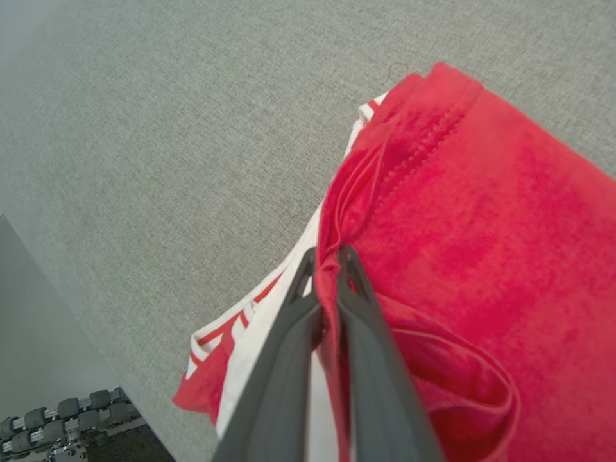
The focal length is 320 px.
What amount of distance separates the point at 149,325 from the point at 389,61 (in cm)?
19.6

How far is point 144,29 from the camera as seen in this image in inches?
9.35

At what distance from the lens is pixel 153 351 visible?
0.176 meters

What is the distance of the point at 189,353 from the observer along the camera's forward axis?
0.544 ft

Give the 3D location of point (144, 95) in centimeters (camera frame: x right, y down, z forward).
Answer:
(-11.0, -9.2, 21.5)

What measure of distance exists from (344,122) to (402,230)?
2.73 inches

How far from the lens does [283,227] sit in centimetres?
16.0

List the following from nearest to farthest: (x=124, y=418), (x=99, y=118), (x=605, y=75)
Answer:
(x=605, y=75), (x=99, y=118), (x=124, y=418)

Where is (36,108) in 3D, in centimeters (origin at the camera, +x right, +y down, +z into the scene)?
(-22.1, -10.0, 25.6)

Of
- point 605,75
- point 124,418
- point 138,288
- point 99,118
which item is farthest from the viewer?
point 124,418

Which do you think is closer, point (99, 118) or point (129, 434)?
point (99, 118)

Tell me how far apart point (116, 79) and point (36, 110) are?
0.087 metres

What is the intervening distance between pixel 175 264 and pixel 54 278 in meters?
0.112

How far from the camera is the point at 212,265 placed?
0.168m

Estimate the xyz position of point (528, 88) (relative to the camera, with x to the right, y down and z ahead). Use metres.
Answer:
(0.105, -0.068, 0.145)

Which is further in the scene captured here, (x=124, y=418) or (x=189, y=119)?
(x=124, y=418)

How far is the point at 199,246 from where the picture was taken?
0.174 metres

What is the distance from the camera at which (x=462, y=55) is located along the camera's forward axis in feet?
0.521

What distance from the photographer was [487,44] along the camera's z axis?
0.157 meters

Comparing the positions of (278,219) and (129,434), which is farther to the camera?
(129,434)

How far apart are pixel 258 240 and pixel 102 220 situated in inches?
4.47

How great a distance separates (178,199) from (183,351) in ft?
0.275

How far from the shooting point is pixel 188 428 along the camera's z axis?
165 millimetres
